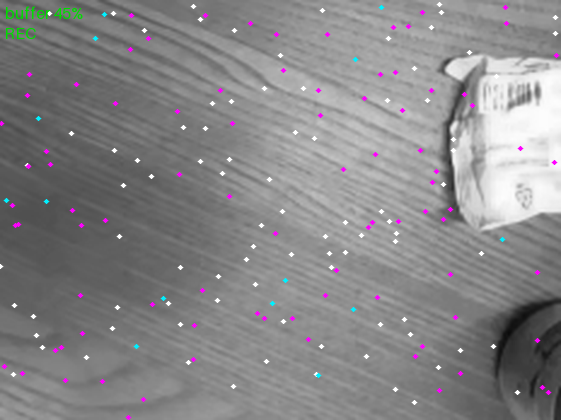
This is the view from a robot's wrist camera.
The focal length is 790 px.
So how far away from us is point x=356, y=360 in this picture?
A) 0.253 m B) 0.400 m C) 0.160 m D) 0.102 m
B) 0.400 m
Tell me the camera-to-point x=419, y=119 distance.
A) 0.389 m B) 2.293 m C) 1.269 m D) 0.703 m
A) 0.389 m
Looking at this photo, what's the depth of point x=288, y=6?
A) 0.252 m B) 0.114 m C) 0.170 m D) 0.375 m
D) 0.375 m
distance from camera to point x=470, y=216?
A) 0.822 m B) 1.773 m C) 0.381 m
C) 0.381 m
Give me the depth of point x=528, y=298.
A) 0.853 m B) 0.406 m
B) 0.406 m
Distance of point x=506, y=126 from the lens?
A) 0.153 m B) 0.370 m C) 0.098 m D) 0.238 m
B) 0.370 m
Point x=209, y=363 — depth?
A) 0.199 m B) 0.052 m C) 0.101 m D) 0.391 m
D) 0.391 m
